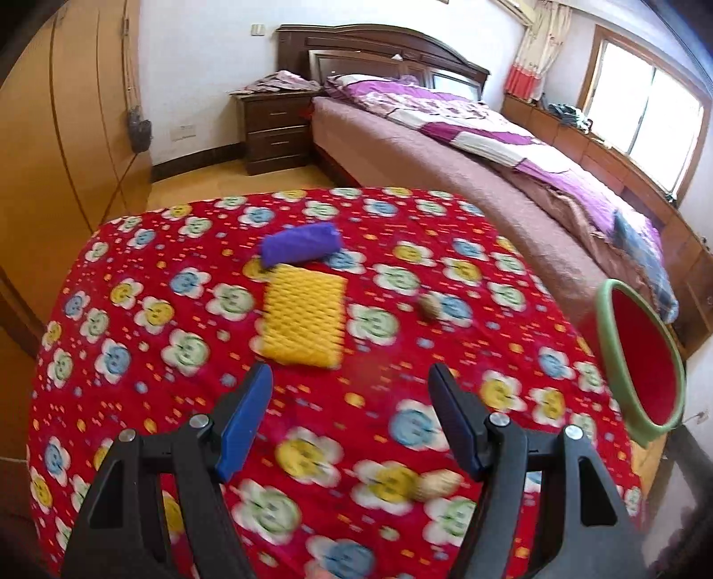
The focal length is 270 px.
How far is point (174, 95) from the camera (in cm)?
106.7
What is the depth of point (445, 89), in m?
1.85
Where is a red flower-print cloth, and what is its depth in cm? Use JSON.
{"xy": [178, 249], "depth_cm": 24.0}
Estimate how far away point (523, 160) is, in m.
0.72
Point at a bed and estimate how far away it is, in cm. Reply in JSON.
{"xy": [443, 151], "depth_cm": 86.4}
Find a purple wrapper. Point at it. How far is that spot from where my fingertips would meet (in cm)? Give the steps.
Where the fingertips would meet: pixel (353, 366), depth ≈ 13.1 cm
Purple wrapper: pixel (300, 244), depth ≈ 23.4 cm
Ahead = object depth − fingertip depth = 23.4 − 13.1 = 10.3 cm
Right of the fingertips ≈ -4.6 cm
Down from the fingertips ≈ -7.9 cm
Straight-line distance = √(ahead² + right² + down²) = √(10.3² + (-4.6)² + (-7.9)²) = 13.8 cm
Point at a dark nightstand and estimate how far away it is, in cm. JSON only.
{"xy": [276, 129], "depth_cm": 134.8}
